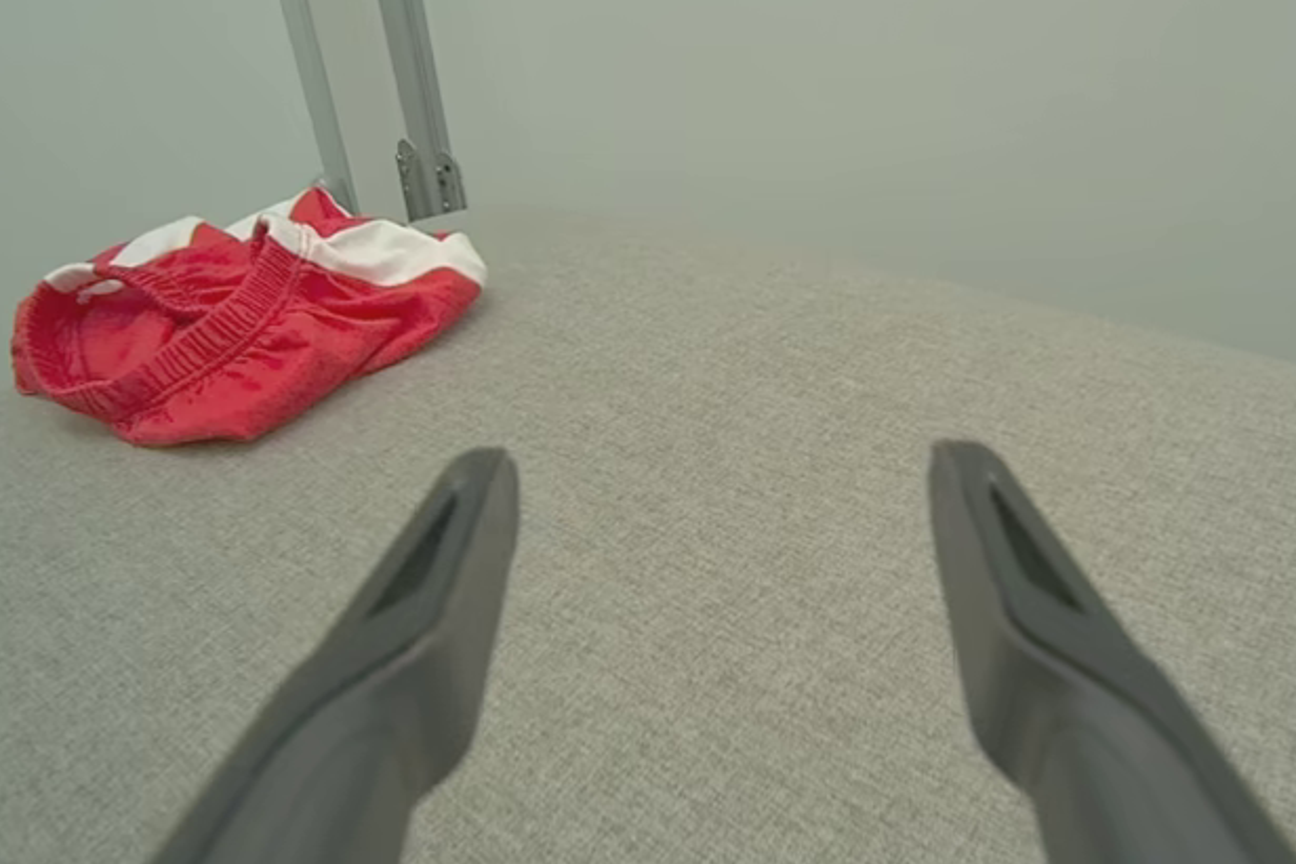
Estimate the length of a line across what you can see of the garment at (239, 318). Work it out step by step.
Physical size ≈ 16.5 cm
Endpoints: (51, 397), (439, 235)
Size in pixels = √((439 - 51)² + (397 - 235)²) = 420 px
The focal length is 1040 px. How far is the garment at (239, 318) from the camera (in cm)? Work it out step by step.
Distance from the camera = focal length × physical size / size in pixels = 1040 × 16.5 / 420 = 40.9 cm
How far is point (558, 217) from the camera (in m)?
0.598
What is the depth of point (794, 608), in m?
0.277
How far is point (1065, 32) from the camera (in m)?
0.676
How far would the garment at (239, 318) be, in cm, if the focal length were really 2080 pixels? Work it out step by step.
Distance from the camera = focal length × physical size / size in pixels = 2080 × 16.5 / 420 = 81.7 cm
